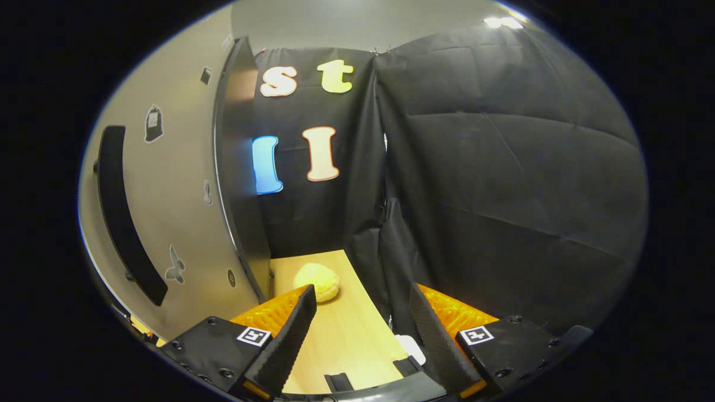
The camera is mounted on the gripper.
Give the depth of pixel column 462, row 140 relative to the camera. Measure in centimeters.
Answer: It's roughly 56.5 cm from the lens.
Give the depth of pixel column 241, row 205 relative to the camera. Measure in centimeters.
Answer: It's roughly 42.3 cm from the lens.
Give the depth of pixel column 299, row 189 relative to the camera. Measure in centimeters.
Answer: It's roughly 90.4 cm from the lens.
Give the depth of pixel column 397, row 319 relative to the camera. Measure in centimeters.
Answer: It's roughly 95.0 cm from the lens.
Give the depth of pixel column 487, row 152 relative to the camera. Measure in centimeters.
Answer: It's roughly 49.6 cm from the lens.
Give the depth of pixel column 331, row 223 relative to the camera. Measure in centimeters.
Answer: It's roughly 101.8 cm from the lens.
